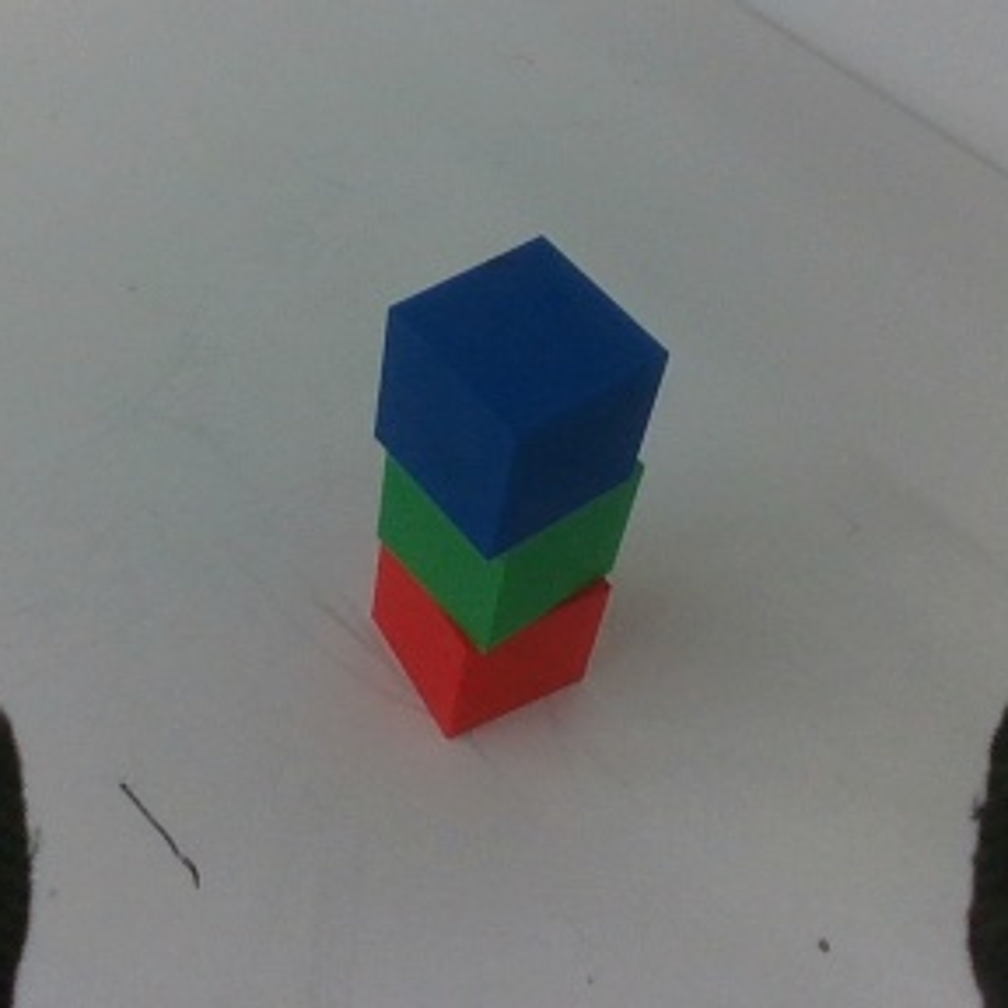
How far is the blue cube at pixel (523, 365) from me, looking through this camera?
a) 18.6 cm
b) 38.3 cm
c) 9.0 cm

b)

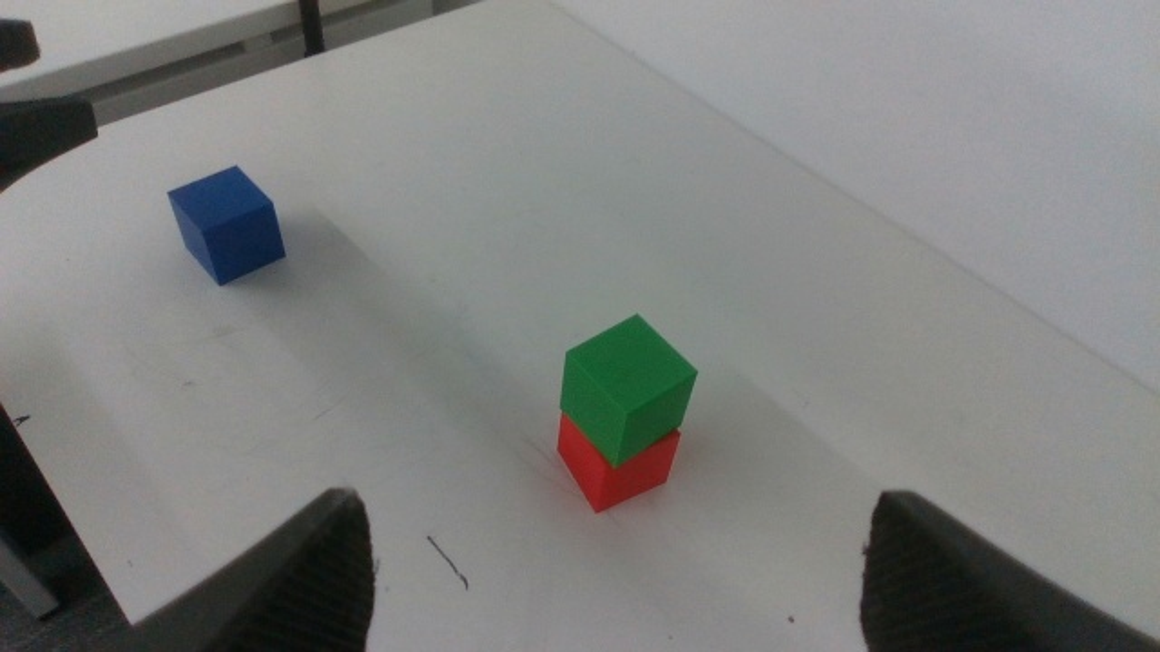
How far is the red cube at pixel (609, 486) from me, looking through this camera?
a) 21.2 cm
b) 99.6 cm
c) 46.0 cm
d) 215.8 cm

c)

